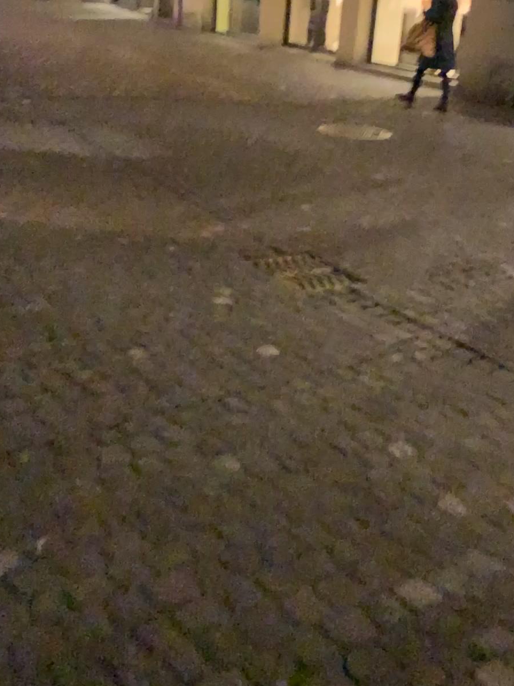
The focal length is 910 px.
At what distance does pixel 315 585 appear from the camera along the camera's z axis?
2071mm

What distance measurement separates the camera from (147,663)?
5.95 feet

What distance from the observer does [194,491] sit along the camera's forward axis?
242 centimetres

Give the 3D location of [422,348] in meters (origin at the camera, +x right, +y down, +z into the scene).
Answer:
(0.64, 0.02, 3.53)

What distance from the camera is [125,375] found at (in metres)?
3.09

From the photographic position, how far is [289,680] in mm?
1787

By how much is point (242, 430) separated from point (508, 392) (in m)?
1.04

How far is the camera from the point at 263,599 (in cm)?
202

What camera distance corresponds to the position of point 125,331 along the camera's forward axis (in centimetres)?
344

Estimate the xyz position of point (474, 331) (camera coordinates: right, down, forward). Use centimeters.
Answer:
(90, -5, 373)

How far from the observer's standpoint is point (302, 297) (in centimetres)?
400

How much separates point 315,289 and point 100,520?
81.5 inches

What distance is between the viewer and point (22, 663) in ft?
5.91

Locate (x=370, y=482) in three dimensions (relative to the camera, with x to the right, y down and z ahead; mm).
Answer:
(315, 382, 2528)
